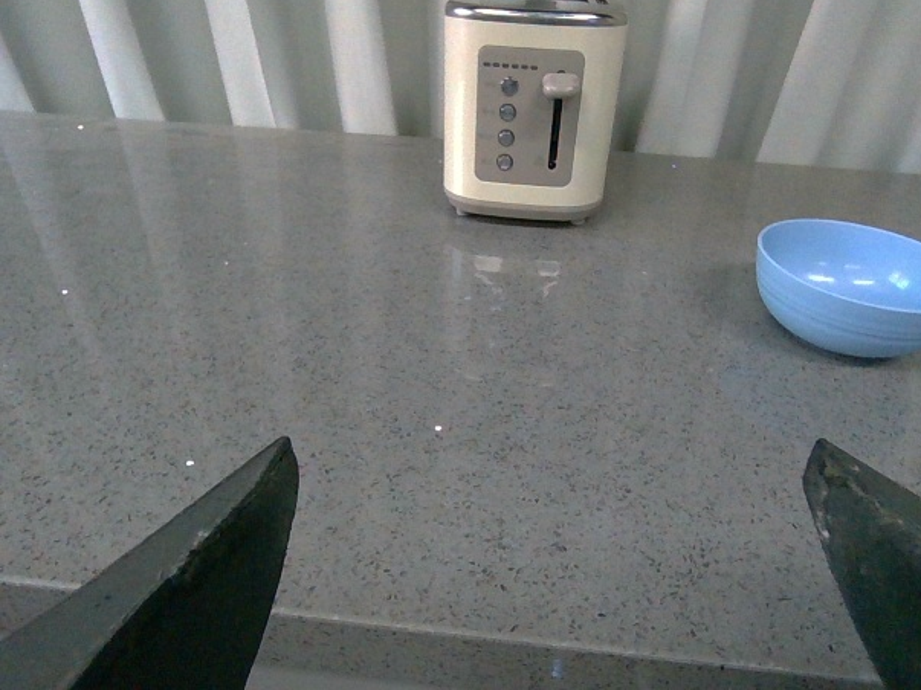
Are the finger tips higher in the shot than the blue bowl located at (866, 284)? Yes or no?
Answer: no
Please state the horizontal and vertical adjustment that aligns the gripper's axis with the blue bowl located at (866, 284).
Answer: 10.6in to the right, 4.8in down
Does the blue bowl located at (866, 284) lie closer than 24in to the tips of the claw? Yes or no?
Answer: yes
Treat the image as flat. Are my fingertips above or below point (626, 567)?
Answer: above
